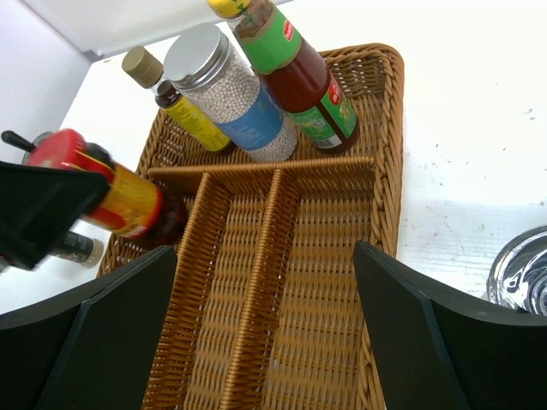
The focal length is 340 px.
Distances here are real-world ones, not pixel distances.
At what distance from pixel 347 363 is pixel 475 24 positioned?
356 millimetres

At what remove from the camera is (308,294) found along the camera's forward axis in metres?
0.300

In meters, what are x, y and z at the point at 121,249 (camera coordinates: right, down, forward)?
(-0.165, 0.048, 0.365)

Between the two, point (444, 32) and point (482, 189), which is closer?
point (482, 189)

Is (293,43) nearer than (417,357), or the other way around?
(417,357)

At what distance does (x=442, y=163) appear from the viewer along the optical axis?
301mm

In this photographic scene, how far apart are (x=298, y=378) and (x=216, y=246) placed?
0.502ft

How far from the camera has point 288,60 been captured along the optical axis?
239mm

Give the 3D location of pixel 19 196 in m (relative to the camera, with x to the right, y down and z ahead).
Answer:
(-0.165, -0.006, 0.217)

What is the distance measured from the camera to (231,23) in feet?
0.710

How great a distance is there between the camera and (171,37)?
2.089 ft

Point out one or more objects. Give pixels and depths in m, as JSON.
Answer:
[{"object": "shiny silver lid", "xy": [522, 273], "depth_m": 0.136}]

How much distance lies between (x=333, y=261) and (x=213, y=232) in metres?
0.130

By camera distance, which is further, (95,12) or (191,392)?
(95,12)

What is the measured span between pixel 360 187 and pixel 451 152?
8.7 centimetres

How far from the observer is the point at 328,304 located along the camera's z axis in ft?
0.948

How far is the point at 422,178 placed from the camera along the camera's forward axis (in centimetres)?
30.4

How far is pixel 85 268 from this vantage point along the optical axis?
0.463m
